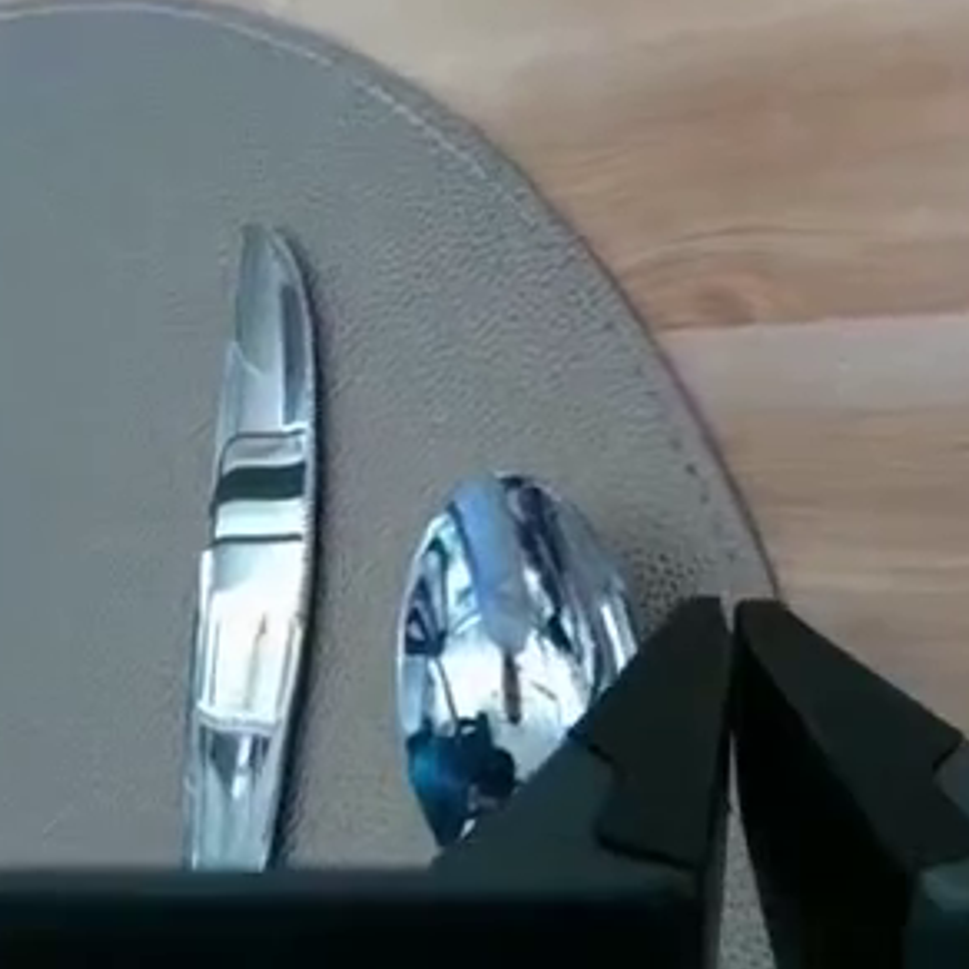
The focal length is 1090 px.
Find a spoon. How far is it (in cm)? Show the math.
Location: (519, 622)
Opposite edges: (406, 741), (585, 523)
Size in pixels = √((585 - 406)² + (741 - 523)²) = 282 px
Actual size ≈ 3.2 cm
Distance = focal length × actual size / size in pixels = 1090 × 3.2 / 282 = 12.4 cm
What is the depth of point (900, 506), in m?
0.124
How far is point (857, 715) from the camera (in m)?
0.076
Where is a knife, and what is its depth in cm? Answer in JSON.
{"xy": [253, 565], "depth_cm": 15.6}
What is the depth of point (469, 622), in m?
0.119
